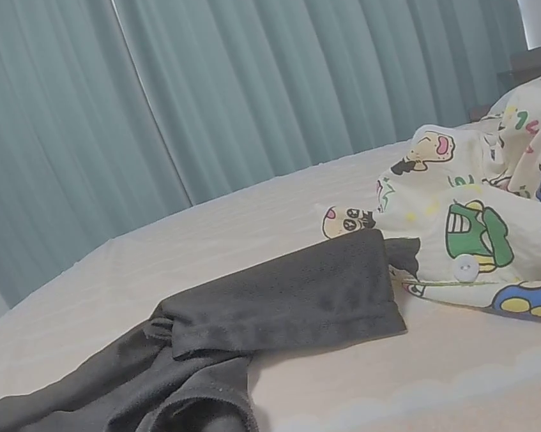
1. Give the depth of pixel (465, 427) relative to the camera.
It's 9.0cm away.
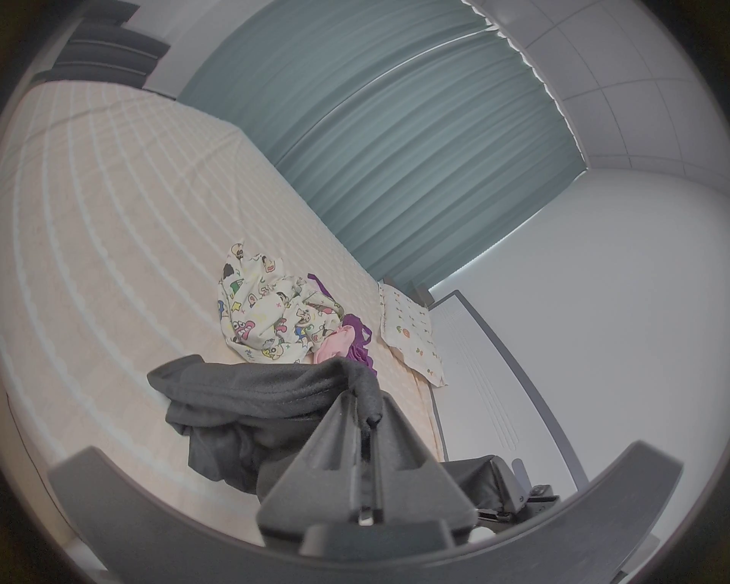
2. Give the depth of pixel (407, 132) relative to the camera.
It's 123.9cm away.
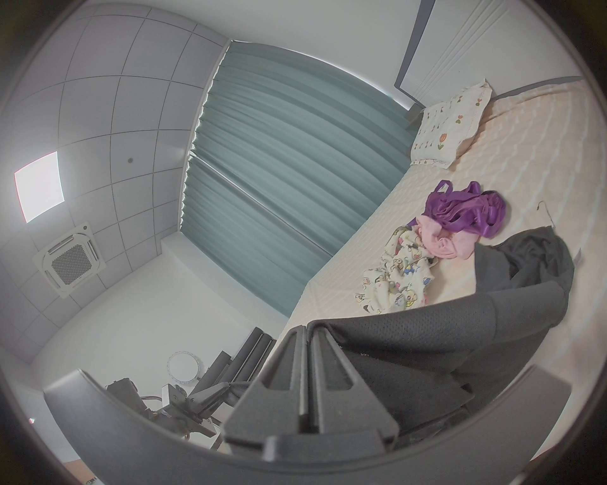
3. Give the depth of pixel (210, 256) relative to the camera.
It's 283.0cm away.
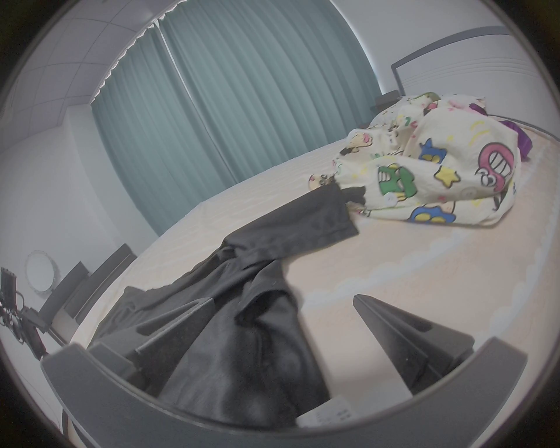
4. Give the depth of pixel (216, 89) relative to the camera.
It's 105.0cm away.
